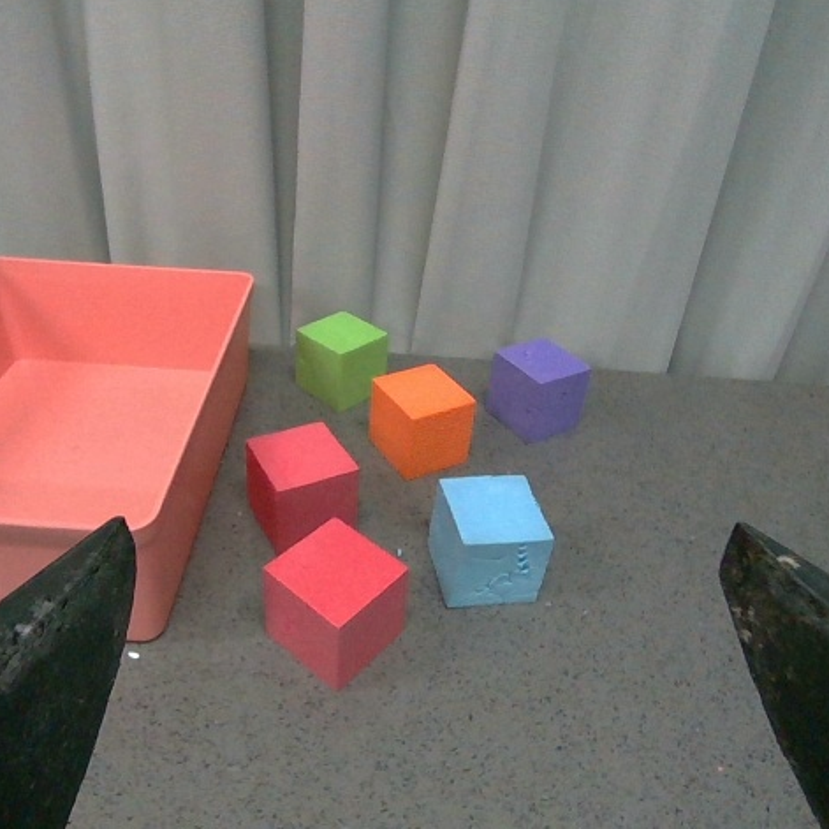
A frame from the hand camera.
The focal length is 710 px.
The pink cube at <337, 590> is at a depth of 15.0 in.
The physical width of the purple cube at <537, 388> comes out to 3.1 in.
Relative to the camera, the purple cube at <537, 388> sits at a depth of 22.8 in.
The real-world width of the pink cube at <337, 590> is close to 3.3 in.
